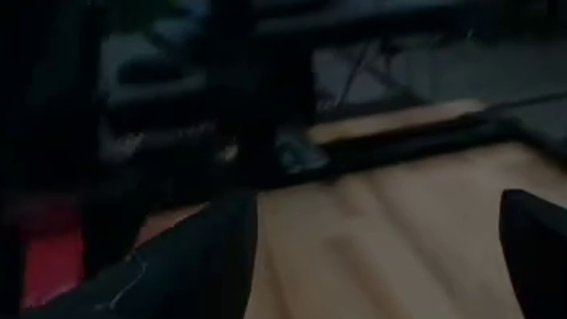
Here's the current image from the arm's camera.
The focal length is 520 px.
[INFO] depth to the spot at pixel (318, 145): 741 mm
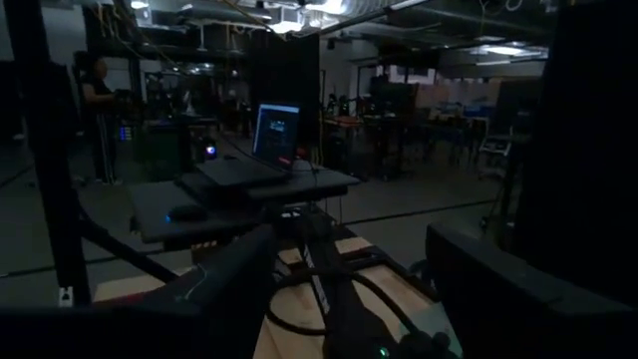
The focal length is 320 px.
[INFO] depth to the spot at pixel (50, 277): 2250 mm
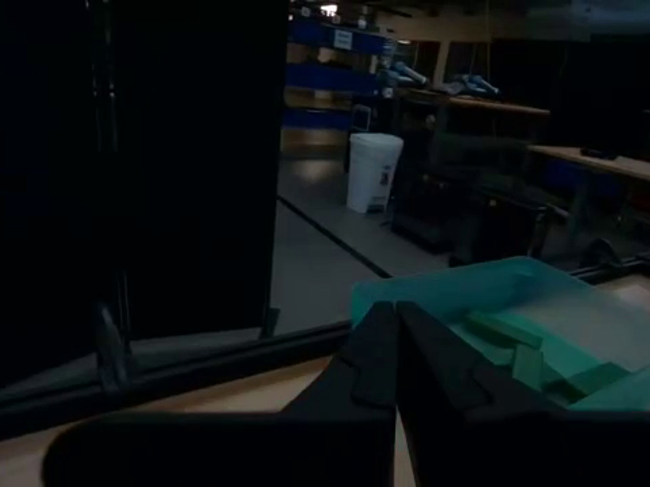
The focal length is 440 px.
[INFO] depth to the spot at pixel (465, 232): 2789 mm
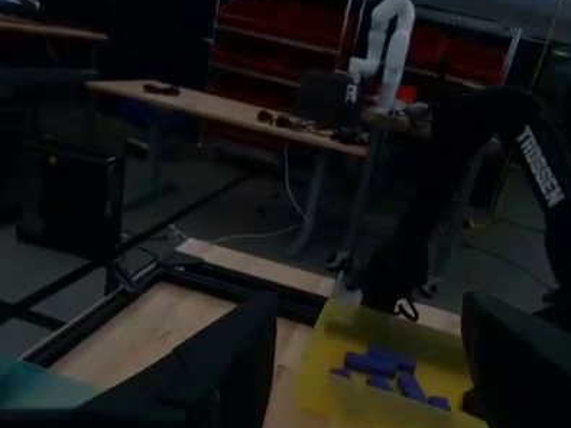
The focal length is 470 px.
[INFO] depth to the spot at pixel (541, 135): 473 mm
